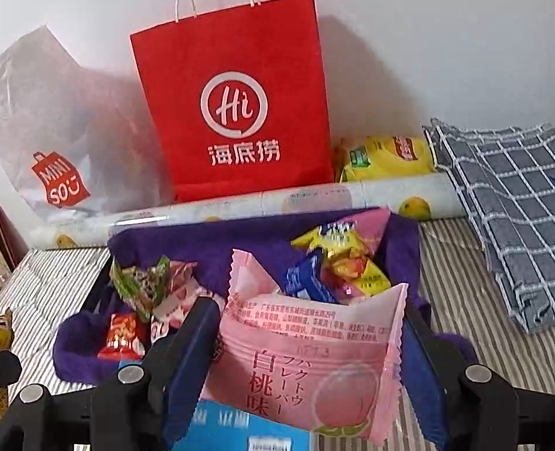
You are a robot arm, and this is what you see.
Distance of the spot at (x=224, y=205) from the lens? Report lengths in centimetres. 43.7 cm
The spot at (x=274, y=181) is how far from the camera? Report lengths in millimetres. 467 mm
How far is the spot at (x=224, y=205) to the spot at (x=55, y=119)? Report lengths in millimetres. 256 mm
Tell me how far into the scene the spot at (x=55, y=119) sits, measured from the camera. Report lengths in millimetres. 386 mm
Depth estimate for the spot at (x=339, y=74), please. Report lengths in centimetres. 48.7 cm
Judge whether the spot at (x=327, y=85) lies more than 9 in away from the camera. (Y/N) Y
